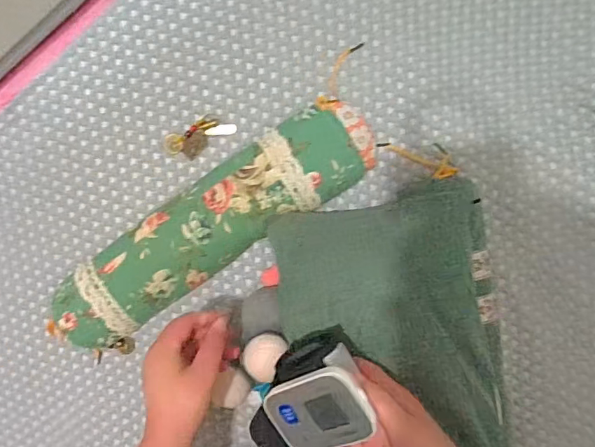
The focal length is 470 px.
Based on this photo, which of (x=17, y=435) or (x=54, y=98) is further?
(x=17, y=435)

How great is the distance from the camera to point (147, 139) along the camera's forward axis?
0.539 metres

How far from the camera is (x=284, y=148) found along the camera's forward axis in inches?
21.01

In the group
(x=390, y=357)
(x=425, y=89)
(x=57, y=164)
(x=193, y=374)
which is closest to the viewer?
(x=193, y=374)

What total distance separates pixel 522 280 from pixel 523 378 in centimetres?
12.6

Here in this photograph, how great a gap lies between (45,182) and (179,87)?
0.200 meters

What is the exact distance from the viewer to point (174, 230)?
0.523 m

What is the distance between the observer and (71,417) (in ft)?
1.862

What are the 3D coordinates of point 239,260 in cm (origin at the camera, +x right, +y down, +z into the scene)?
(-7.8, 4.7, 58.2)

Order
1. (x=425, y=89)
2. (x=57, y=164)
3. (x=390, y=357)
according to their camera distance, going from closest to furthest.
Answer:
(x=390, y=357)
(x=57, y=164)
(x=425, y=89)

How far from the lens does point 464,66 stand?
1.893ft

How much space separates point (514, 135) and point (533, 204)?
0.272 ft

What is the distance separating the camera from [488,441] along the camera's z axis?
0.508 m

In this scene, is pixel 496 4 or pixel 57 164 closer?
pixel 57 164

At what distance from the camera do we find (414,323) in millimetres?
481

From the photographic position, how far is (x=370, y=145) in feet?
1.803

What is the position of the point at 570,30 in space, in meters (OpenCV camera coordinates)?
(0.289, -0.211, 0.585)

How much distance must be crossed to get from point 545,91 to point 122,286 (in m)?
0.529

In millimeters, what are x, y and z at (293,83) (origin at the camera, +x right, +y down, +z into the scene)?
(-11, -163, 558)

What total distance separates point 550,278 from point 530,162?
0.140 m

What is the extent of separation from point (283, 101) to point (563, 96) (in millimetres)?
309

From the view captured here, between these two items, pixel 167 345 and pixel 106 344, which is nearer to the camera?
pixel 167 345

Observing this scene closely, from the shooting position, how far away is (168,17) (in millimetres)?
524
